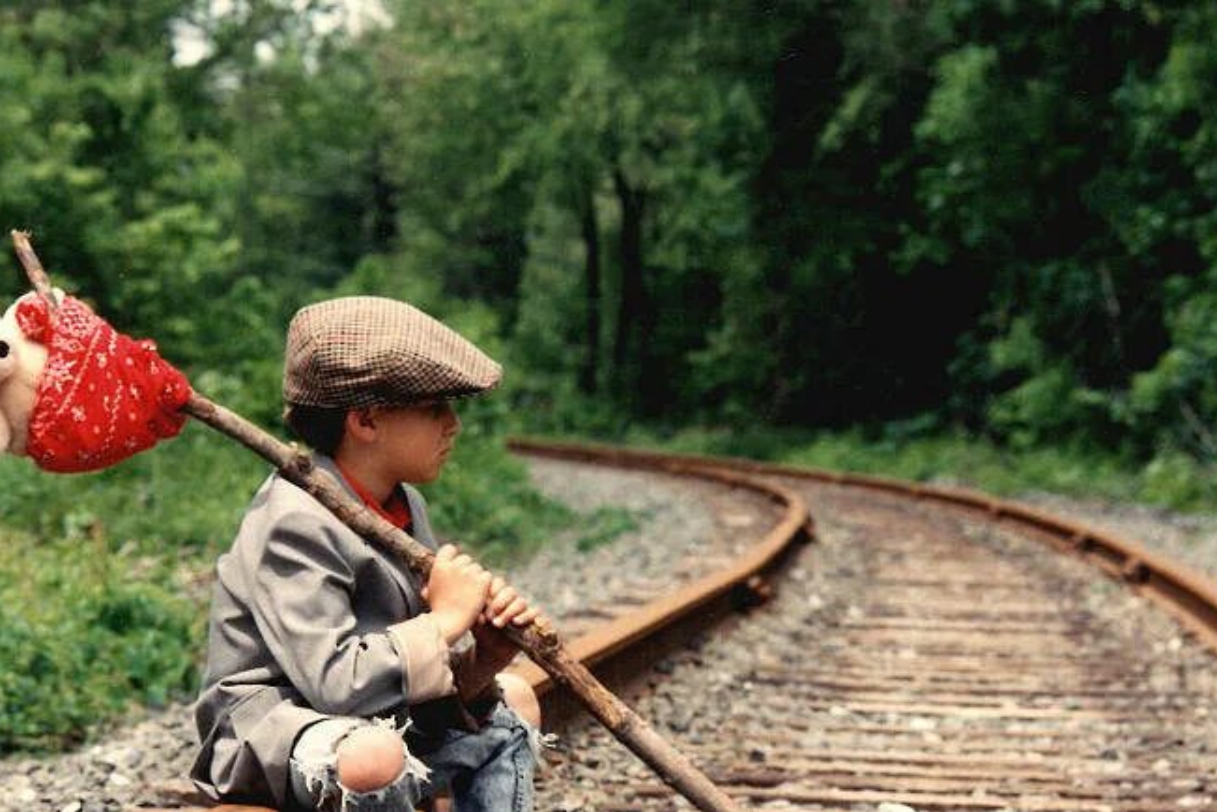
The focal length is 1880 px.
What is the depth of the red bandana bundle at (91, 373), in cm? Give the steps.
Edge pixels: (36, 390), (193, 391)
Actual size: about 26.3 cm
Apparent size = sqrt((193 - 36)^2 + (391 - 390)^2) = 157 px
Distance = focal length * actual size / apparent size = 1880 * 26.3 / 157 = 314.9 cm
